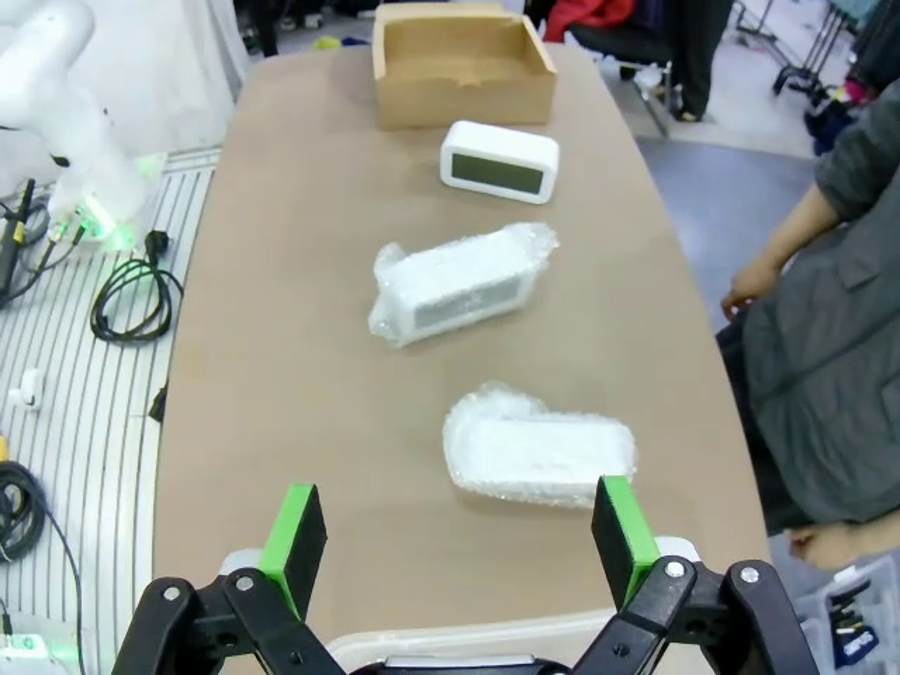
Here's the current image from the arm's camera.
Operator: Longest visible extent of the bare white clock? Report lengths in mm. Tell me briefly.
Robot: Around 138 millimeters, longest side.
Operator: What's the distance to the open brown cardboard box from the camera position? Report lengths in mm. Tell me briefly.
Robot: Roughly 751 millimeters from the viewpoint.
